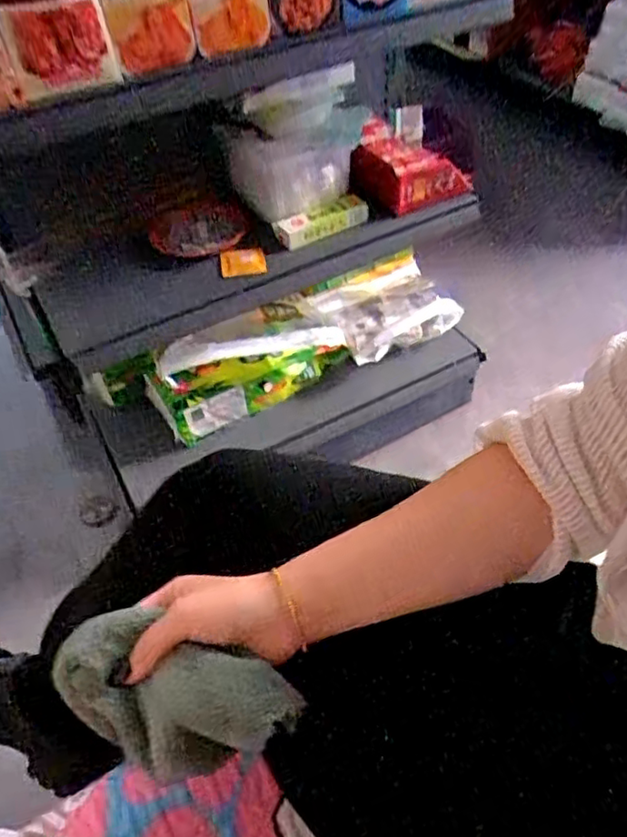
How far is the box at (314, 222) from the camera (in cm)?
99.3
